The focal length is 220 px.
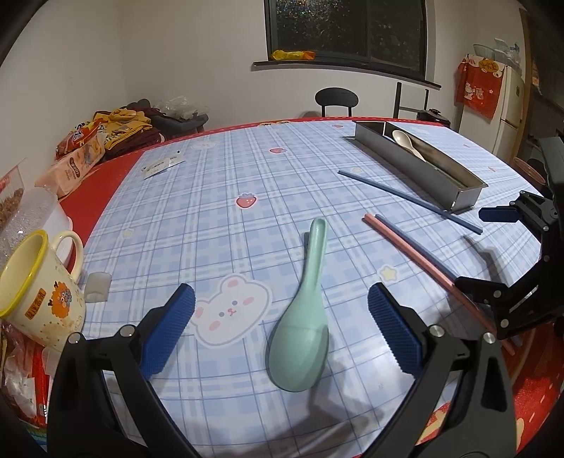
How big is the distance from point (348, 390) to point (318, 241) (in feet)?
0.422

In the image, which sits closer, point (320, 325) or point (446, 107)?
point (320, 325)

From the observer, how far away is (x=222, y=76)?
967 millimetres

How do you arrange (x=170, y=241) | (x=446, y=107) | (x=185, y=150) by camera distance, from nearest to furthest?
(x=170, y=241)
(x=185, y=150)
(x=446, y=107)

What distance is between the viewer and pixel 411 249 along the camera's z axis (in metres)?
0.182

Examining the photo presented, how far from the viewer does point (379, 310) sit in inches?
3.70

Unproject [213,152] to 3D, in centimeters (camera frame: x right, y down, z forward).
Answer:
(-13.4, -14.5, 39.4)

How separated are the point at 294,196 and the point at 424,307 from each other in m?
0.189

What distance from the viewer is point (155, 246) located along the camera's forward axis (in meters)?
0.207

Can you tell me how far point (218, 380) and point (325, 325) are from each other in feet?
0.268

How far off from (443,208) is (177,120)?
1.005 m

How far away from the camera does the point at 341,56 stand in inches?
43.55

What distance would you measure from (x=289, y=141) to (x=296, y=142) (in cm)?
1.5

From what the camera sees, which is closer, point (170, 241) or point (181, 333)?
point (181, 333)

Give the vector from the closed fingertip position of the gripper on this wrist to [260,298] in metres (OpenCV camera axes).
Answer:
(-0.017, 0.022, 0.031)

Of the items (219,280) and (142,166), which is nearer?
(219,280)

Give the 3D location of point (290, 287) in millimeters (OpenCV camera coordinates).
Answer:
(7, 49, 168)

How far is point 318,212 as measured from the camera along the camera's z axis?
239 mm

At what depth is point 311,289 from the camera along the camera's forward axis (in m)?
0.157

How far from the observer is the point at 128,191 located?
30.6 centimetres

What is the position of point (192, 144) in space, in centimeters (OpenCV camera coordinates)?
(-20.5, -18.6, 44.4)

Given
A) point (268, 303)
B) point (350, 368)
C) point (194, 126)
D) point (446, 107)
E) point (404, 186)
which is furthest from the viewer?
point (446, 107)

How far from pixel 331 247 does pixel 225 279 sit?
100 millimetres

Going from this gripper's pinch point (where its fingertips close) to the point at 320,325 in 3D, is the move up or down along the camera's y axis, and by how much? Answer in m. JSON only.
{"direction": "down", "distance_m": 0.030}

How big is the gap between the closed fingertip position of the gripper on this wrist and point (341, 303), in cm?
5.7

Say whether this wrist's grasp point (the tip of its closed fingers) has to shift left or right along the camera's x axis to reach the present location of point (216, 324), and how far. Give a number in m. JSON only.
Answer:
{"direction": "left", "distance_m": 0.048}

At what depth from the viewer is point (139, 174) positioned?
0.354 metres
